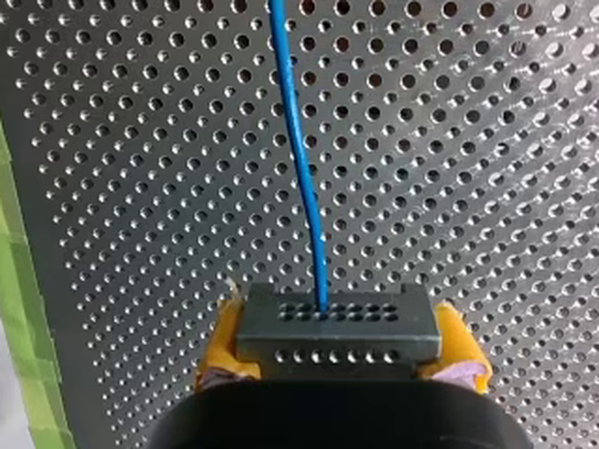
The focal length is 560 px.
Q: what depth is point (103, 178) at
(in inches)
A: 16.0in.
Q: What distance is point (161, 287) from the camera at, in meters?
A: 0.446m.
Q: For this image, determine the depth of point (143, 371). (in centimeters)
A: 49.5cm.
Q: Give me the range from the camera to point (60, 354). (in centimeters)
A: 50.1cm.
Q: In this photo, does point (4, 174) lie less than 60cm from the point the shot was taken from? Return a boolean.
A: True
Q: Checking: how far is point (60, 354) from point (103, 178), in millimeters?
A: 187mm.
